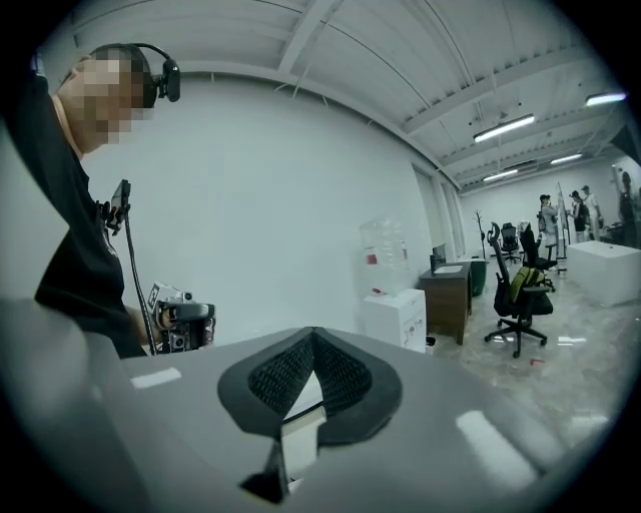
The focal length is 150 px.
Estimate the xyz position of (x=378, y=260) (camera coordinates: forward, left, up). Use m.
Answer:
(0.843, -0.358, -0.038)

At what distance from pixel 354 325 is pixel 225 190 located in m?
1.281

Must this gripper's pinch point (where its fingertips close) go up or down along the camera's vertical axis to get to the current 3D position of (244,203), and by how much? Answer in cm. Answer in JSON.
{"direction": "up", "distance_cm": 34.0}

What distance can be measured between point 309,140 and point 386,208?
986 millimetres

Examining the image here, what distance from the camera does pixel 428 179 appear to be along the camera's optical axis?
2.857 m

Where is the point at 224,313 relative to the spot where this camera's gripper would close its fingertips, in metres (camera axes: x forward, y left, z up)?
(0.593, 0.477, -0.262)

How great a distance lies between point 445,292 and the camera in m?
1.232

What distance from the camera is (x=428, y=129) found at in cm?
176.2

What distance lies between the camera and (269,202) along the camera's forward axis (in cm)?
87.9

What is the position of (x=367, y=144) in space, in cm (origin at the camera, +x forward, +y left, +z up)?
(146.9, -57.8, 124.5)

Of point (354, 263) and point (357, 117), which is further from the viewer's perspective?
point (357, 117)

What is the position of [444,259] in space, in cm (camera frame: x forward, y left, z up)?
(292.9, -298.7, -12.9)

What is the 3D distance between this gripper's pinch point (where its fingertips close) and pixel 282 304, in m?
0.819

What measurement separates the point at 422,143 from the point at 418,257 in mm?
2240

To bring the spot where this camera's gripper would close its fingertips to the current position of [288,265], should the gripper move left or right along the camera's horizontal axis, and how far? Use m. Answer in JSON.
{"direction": "left", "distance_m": 0.160}

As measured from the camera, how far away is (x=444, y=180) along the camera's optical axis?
3.247 metres

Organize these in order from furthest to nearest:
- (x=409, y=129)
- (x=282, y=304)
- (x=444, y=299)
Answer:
(x=409, y=129), (x=444, y=299), (x=282, y=304)

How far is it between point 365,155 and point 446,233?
2.966 meters

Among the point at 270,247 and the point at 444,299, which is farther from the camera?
the point at 444,299

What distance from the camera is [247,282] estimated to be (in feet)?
2.554

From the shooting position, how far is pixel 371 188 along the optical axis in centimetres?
137.8

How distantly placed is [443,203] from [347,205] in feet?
10.929

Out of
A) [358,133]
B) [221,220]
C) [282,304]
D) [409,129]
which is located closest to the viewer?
[221,220]

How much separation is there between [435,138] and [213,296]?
12.574ft

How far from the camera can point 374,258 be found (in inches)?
34.37

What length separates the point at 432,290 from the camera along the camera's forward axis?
4.441 ft
